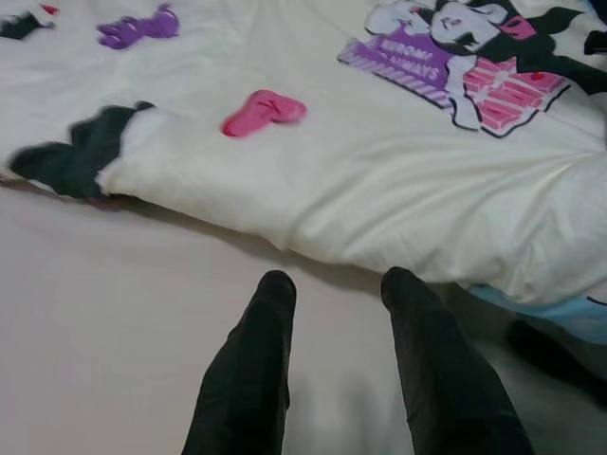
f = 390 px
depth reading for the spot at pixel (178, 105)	372 mm
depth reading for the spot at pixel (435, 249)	263 mm
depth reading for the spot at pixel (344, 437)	250 mm
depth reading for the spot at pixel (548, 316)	257 mm
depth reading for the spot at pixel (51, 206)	402 mm
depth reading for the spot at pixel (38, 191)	419 mm
